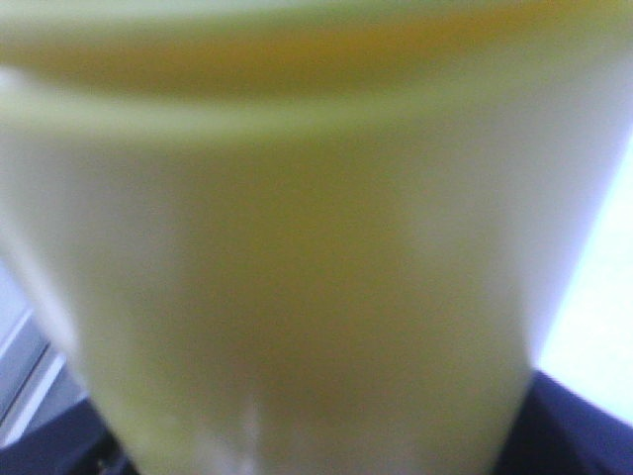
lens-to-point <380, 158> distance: 90 mm
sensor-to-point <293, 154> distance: 75 mm
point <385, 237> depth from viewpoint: 64 mm
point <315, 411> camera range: 72 mm
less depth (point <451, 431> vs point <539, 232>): point <451, 431>
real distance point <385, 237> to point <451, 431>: 28 mm
